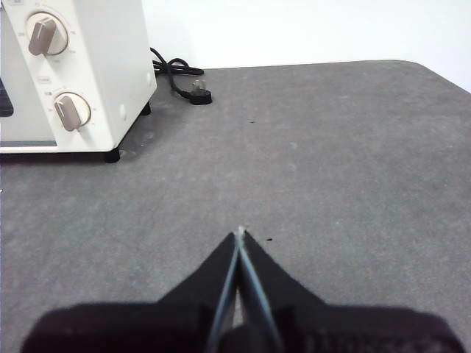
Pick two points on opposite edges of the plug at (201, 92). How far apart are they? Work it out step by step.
Actual size ≈ 3.9 cm
Edge pixels: (188, 92), (210, 92)
Size in pixels = 210 − 188 = 22 px
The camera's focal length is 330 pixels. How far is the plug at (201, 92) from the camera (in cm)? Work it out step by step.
Distance from the camera = focal length × actual size / size in pixels = 330 × 3.9 / 22 = 58.5 cm
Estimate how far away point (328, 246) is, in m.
0.285
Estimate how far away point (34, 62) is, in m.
0.316
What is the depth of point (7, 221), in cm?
32.0
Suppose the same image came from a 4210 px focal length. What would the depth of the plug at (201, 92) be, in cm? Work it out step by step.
Distance from the camera = focal length × actual size / size in pixels = 4210 × 3.9 / 22 = 746.3 cm
